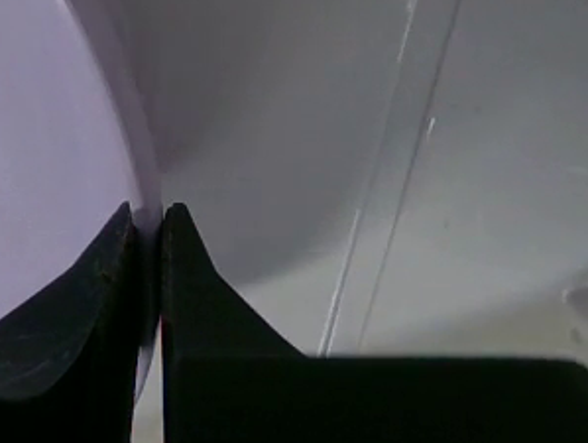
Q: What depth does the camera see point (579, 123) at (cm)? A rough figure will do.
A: Somewhere near 18 centimetres.
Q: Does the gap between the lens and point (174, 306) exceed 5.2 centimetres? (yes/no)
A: Yes
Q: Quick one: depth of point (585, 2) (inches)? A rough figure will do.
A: Roughly 7 inches.
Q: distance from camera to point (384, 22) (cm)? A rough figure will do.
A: It's roughly 19 centimetres from the lens.
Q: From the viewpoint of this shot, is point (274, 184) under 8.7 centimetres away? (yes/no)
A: No
